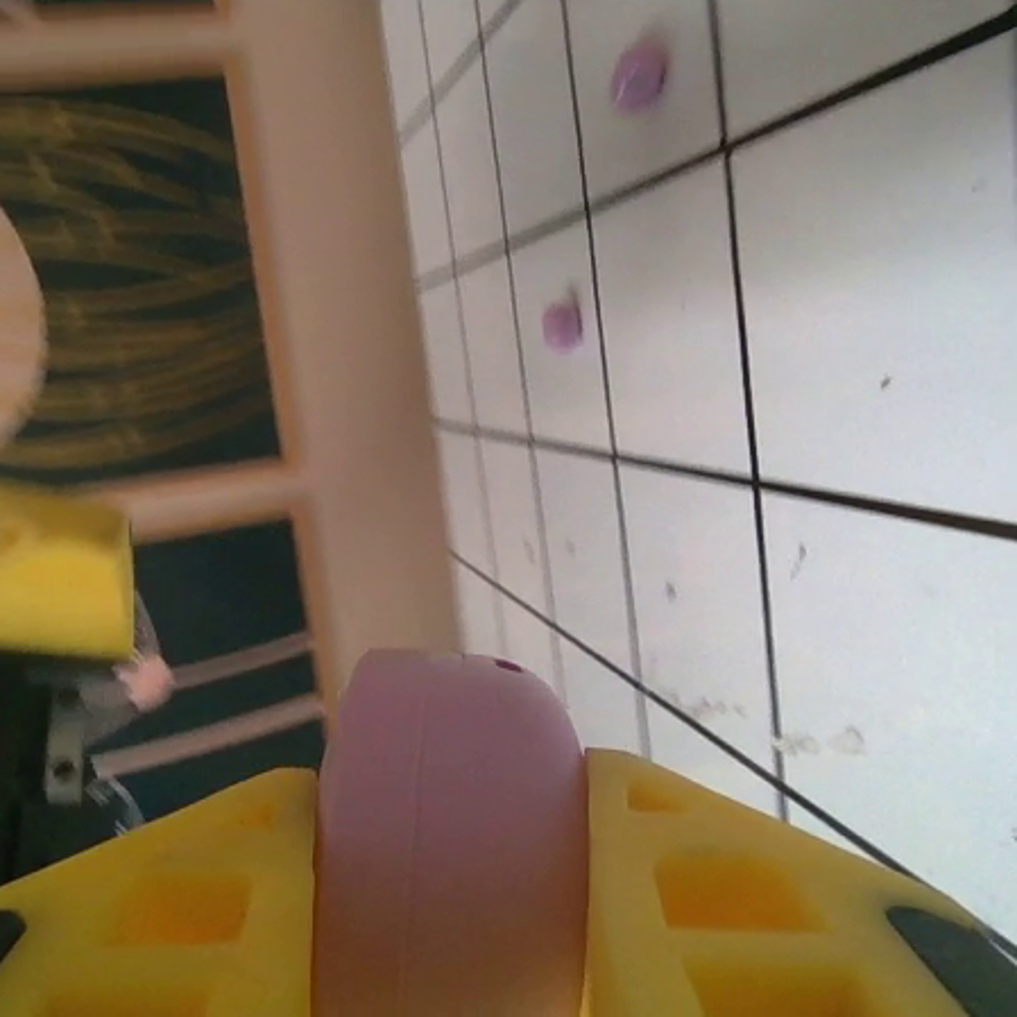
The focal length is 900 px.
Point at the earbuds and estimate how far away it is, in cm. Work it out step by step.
Position in the image: (637, 78)
Edge pixels: (632, 115), (649, 28)
Apparent span = sqrt((649 - 632)^2 + (115 - 28)^2) = 89 px
True span ≈ 2.8 cm
Distance = focal length * true span / apparent span = 900 * 2.8 / 89 = 28.3 cm
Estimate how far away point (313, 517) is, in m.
0.73
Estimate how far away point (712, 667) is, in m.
0.32
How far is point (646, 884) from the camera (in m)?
0.07
